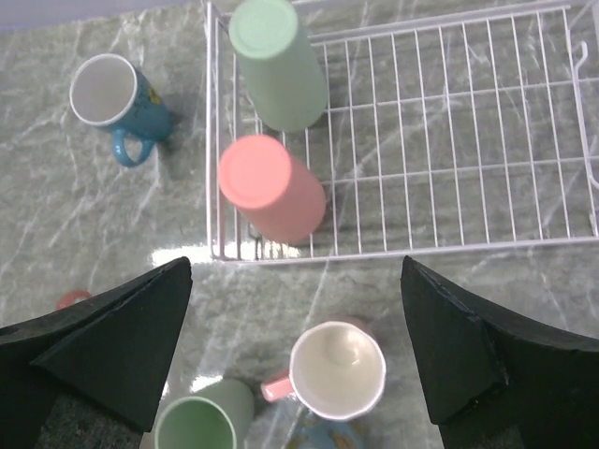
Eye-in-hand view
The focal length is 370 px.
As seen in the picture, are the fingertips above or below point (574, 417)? In the picture, the fingertips are above point (574, 417).
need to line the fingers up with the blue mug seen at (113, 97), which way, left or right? The blue mug seen at (113, 97) lies to the gripper's left.
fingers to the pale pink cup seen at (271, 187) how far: Measured at the fingertips, my distance to the pale pink cup seen at (271, 187) is 14.0 cm.
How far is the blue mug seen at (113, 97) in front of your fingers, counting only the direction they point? The forward offset of the blue mug seen at (113, 97) from the gripper's fingertips along the gripper's pointing direction is 31.2 cm.
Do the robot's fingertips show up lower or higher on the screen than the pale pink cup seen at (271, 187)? The robot's fingertips are lower in the photo.
